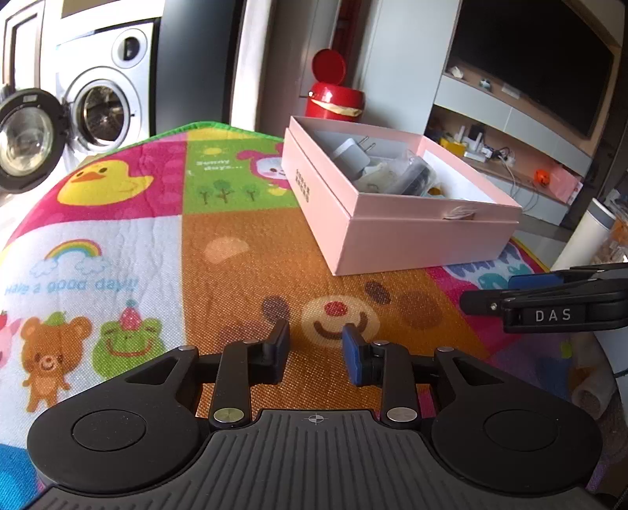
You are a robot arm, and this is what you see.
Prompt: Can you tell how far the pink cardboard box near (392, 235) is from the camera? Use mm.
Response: Around 204 millimetres.

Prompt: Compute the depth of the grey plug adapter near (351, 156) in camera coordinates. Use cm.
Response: It's roughly 32.9 centimetres from the lens.

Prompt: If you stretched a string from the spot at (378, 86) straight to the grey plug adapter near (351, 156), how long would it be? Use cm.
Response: About 139.6 centimetres apart.

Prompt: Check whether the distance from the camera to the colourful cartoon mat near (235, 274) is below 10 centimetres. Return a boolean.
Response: False

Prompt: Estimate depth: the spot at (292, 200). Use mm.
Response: About 294 millimetres from the camera.

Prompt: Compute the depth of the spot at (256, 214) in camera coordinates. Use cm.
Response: Depth: 26.4 centimetres.

